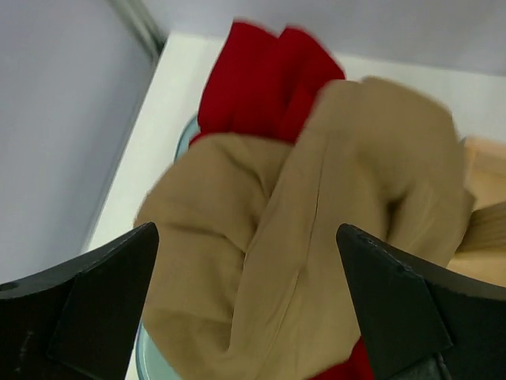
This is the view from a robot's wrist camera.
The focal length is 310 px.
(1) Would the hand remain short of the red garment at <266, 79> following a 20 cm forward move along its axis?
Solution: Yes
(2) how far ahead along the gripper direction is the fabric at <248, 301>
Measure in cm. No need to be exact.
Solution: 1 cm or so.
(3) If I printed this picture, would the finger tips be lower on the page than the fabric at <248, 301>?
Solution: No.
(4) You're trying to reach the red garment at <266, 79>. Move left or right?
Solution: Pretty sure it's right.
